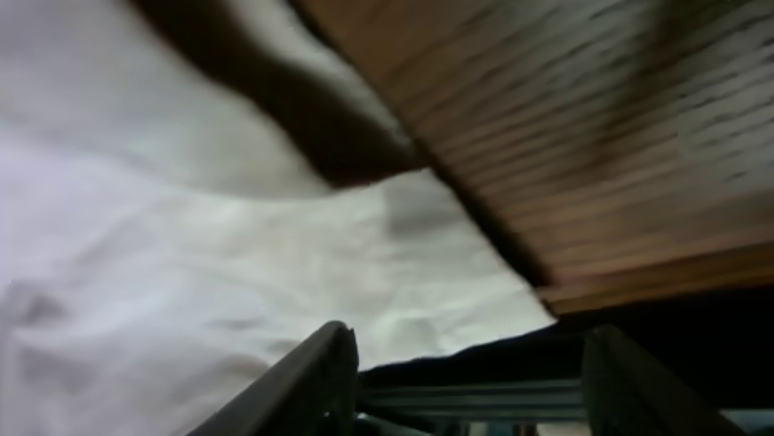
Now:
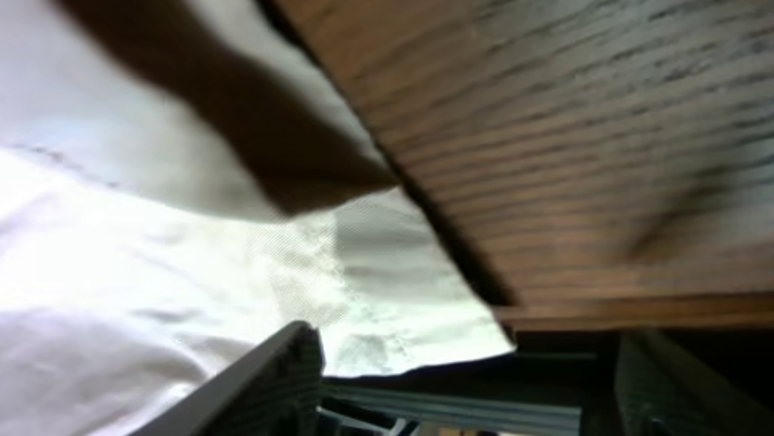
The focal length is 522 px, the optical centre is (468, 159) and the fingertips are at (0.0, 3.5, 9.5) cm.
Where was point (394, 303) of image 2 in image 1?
[437, 284]
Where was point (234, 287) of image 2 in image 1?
[294, 286]
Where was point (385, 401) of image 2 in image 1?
[425, 401]
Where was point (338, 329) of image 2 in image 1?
[389, 316]
